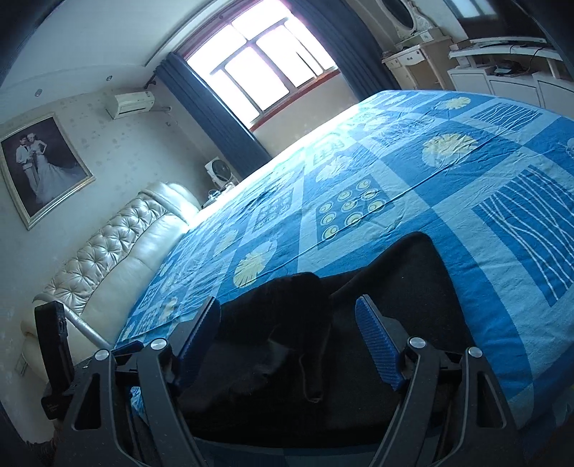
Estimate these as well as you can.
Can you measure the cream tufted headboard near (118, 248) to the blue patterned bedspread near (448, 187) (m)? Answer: Approximately 1.668 m
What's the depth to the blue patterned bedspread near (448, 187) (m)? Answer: Approximately 0.243 m
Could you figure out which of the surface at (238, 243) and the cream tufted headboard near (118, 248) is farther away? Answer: The cream tufted headboard near (118, 248)
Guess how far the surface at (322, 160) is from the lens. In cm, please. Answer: Approximately 72.9 cm
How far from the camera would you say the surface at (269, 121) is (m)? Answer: Approximately 2.773 m
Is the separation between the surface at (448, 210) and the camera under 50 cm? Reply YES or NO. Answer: YES
